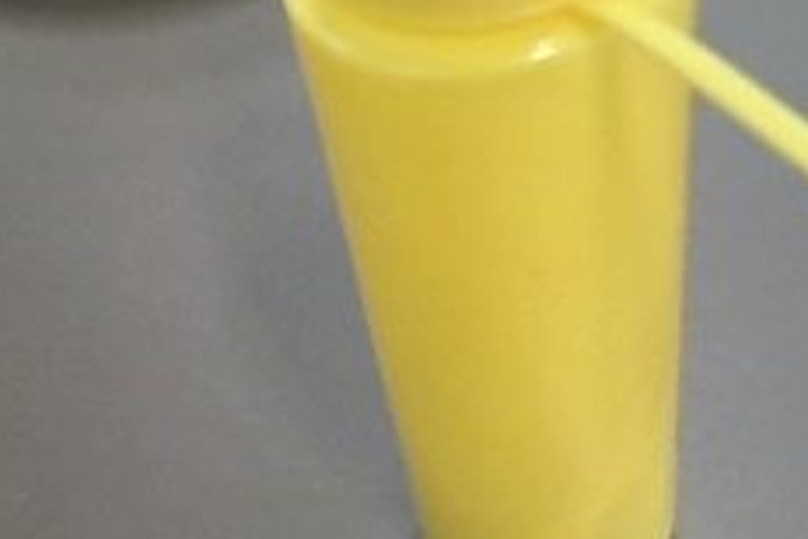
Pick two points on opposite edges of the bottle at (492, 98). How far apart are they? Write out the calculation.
Actual span ≈ 4.3 cm
Endpoints: (311, 90), (688, 107)
Apparent span = sqrt((688 - 311)^2 + (107 - 90)^2) = 377 px
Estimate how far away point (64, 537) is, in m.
0.28
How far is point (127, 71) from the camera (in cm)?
36.0
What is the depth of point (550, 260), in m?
0.16
